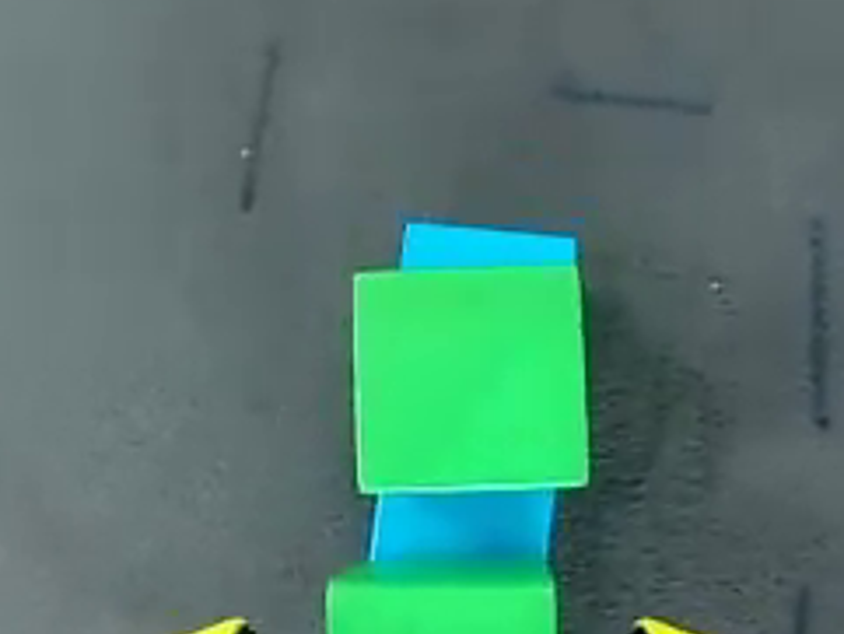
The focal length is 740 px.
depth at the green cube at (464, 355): 97mm
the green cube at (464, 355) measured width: 30mm
